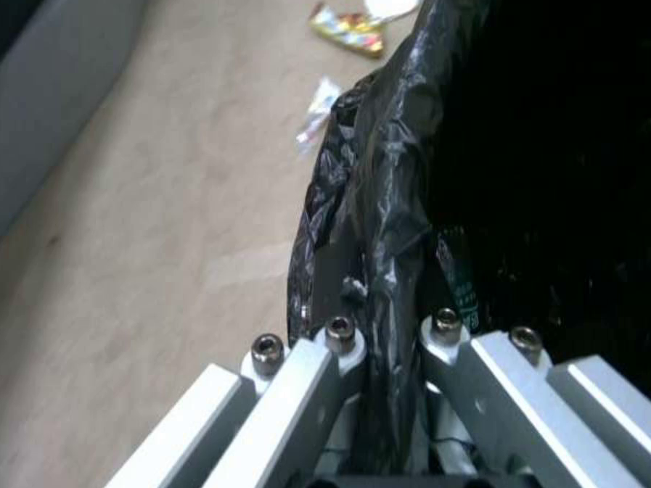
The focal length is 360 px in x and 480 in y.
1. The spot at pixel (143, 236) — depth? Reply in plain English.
The spot at pixel (143, 236) is at a depth of 62.9 centimetres.
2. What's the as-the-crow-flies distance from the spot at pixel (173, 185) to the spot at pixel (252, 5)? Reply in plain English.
The real-world distance between the spot at pixel (173, 185) and the spot at pixel (252, 5) is approximately 48.8 centimetres.
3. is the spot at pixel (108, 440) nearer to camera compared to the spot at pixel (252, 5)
yes
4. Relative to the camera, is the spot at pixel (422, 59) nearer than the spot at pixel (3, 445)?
yes
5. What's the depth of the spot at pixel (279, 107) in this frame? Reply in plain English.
Looking through the camera, the spot at pixel (279, 107) is about 71.2 centimetres away.
